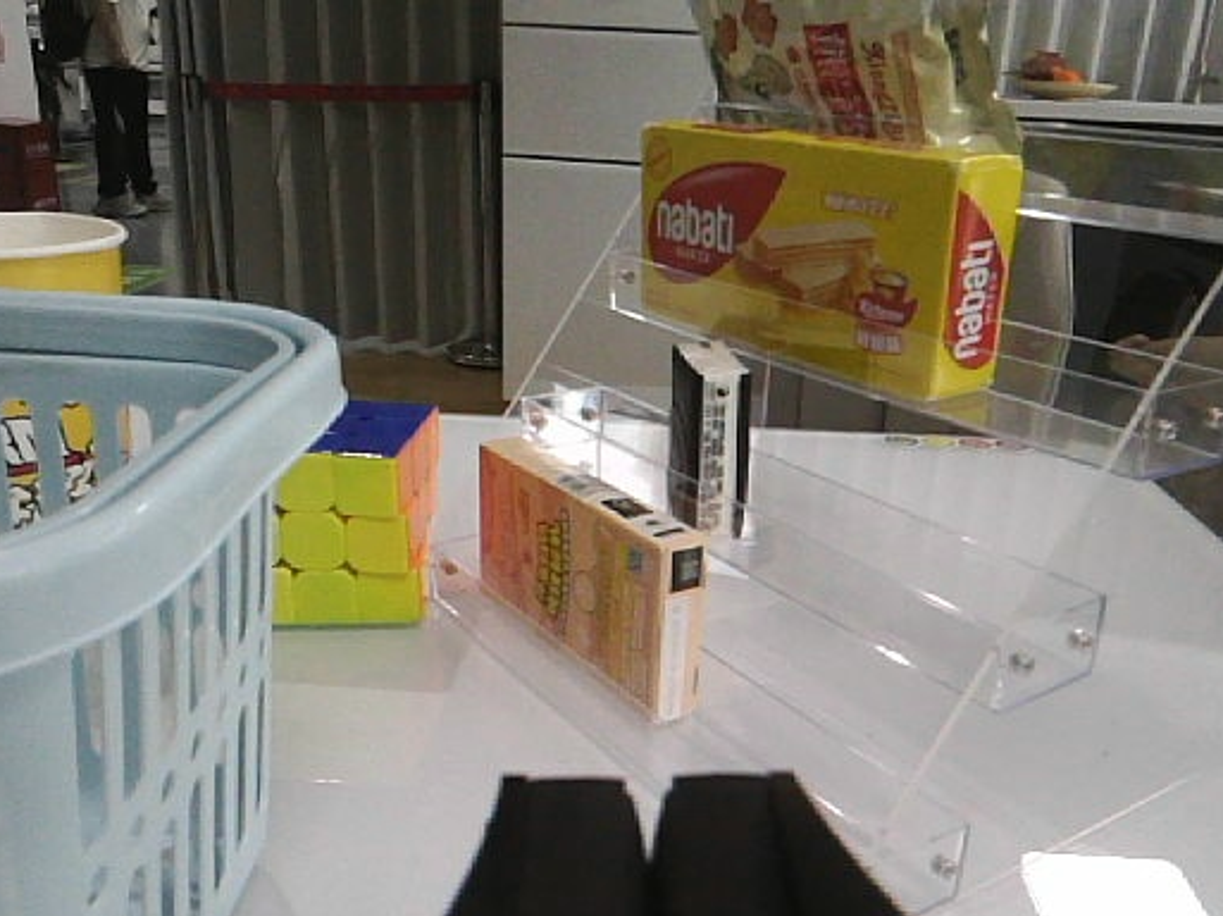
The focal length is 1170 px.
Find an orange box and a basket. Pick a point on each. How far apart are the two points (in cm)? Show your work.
Orange box: pixel (849, 256), depth ≈ 47.3 cm
Basket: pixel (101, 602), depth ≈ 20.6 cm
Gap across the image ≈ 22.1 cm
Depth gap = 47.3 − 20.6 = 26.7 cm
Total distance = √(gap across the image² + depth gap²) = √(22.1² + 26.7²) = 34.7 cm
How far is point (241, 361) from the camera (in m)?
0.368
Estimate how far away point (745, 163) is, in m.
0.512
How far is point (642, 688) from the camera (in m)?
0.496
